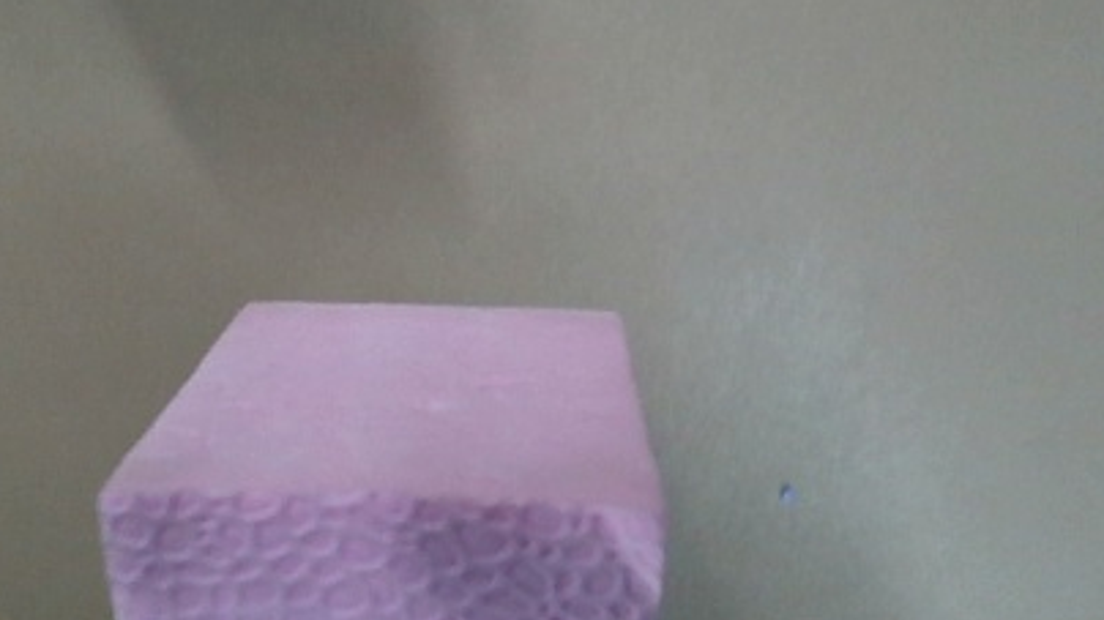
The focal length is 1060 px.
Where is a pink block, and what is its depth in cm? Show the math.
Pixel: (383, 528)
Endpoints: (113, 596), (657, 596)
Apparent size = 657 - 113 = 544 px
Real size: about 5.7 cm
Depth = focal length * real size / apparent size = 1060 * 5.7 / 544 = 11.1 cm
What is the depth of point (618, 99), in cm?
27.7
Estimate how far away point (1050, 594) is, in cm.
31.6
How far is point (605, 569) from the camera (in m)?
0.105
